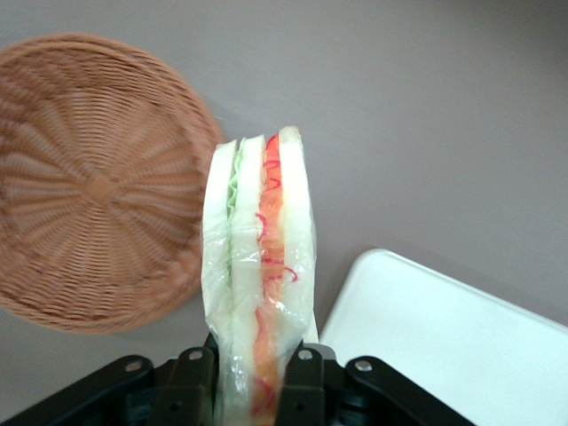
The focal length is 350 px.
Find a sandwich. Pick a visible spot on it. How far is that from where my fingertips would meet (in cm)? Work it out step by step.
Where the fingertips would meet: at (260, 327), depth ≈ 16.3 cm
Sandwich: at (257, 276), depth ≈ 13.5 cm
Forward = object depth - fingertip depth = 13.5 - 16.3 = -2.8 cm
Right of the fingertips ≈ 0.1 cm
Down from the fingertips ≈ -2.9 cm
Total distance = √(forward² + right² + down²) = √((-2.8)² + 0.1² + (-2.9)²) = 4.0 cm
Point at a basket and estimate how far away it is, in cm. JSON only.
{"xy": [89, 186], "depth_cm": 37.5}
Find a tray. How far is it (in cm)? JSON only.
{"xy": [444, 336], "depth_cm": 43.1}
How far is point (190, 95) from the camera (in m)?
0.33
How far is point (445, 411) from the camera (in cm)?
9.0
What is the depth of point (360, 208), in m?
0.41
